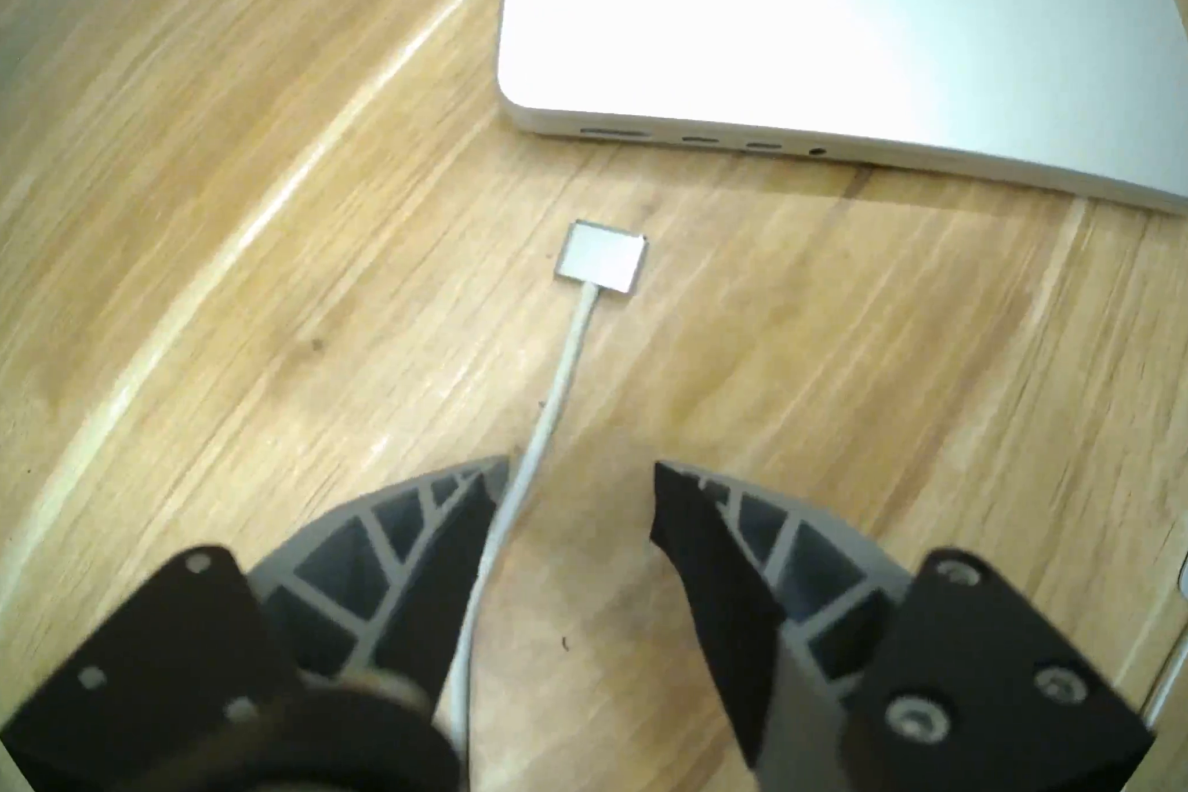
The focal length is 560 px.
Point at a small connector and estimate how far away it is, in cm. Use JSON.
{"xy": [599, 254], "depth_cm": 12.3}
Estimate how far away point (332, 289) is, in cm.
12.5
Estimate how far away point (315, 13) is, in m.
0.135
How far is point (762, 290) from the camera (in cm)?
13.1
